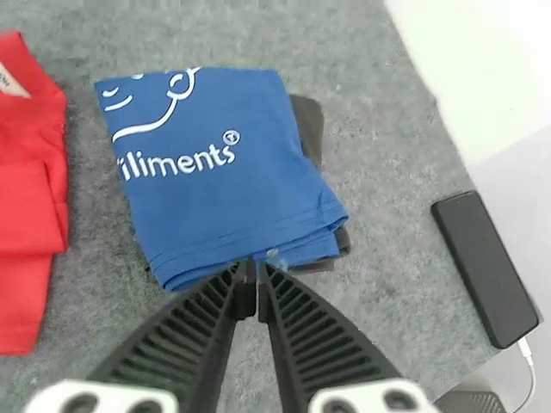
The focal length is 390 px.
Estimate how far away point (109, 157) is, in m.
0.289
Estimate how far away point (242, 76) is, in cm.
32.5
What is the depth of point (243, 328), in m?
0.291
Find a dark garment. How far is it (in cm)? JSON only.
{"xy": [310, 121], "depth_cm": 34.6}
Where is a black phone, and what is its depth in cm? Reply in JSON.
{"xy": [485, 268], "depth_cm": 42.5}
